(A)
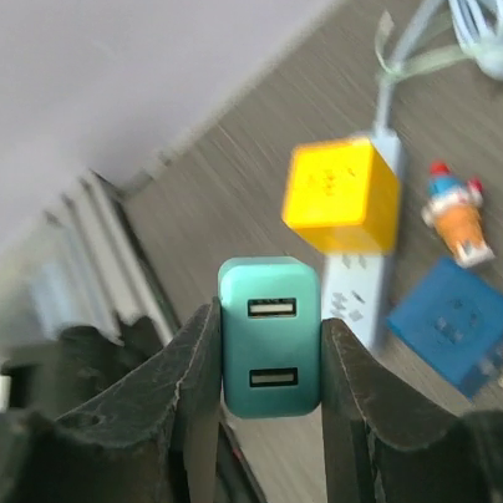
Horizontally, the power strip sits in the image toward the right.
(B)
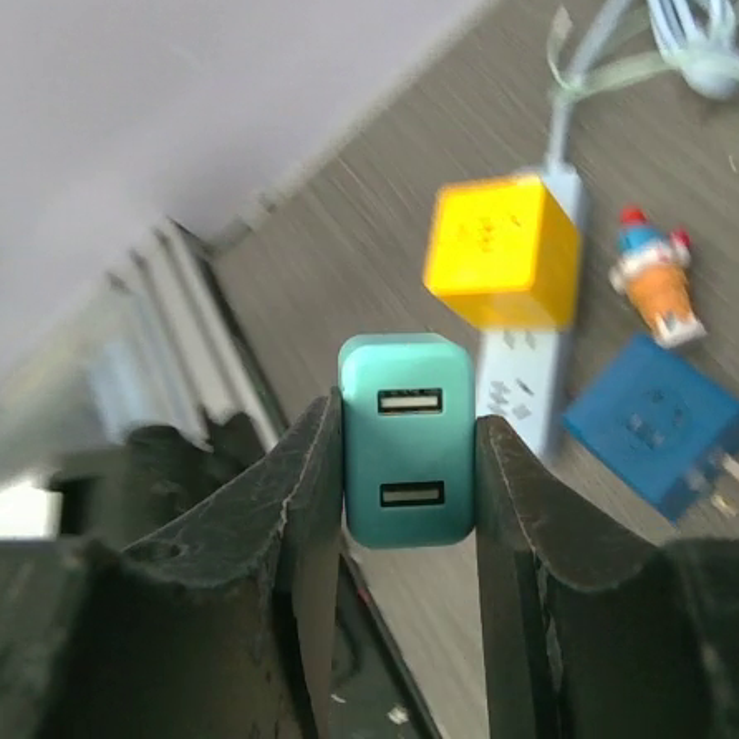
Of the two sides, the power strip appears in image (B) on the right.
